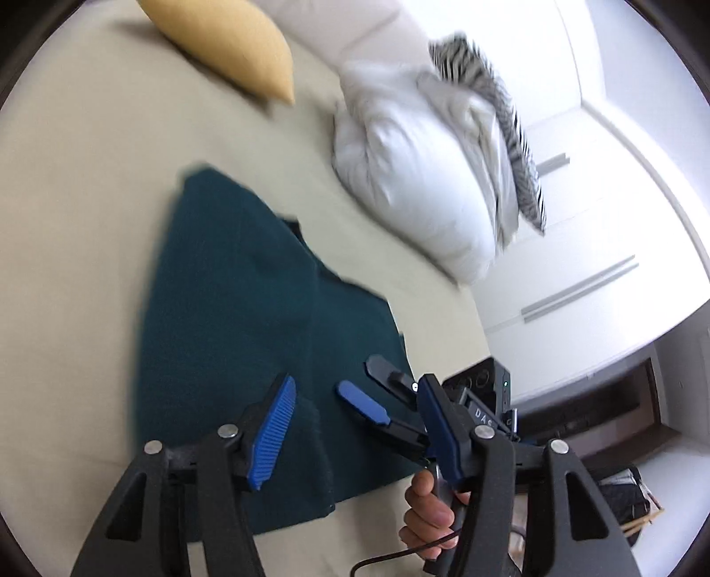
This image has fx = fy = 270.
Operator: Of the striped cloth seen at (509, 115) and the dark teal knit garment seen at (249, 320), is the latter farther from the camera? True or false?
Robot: false
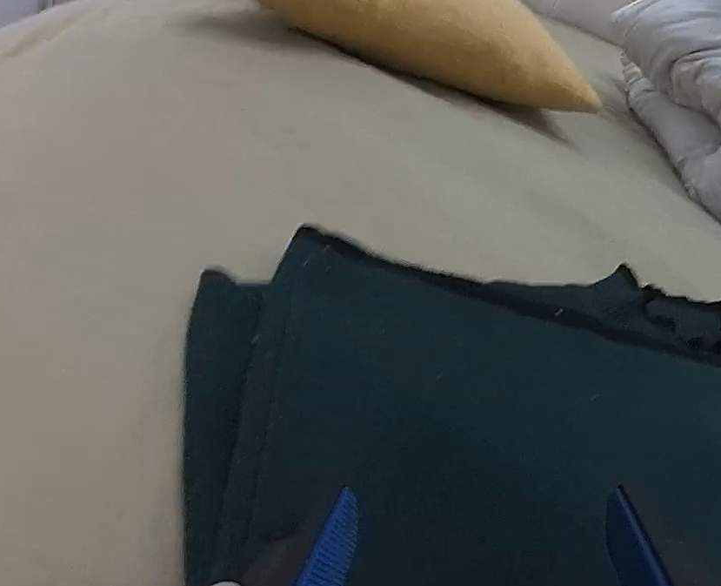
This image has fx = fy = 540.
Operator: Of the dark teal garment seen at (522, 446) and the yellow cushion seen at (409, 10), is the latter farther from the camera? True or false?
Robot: true
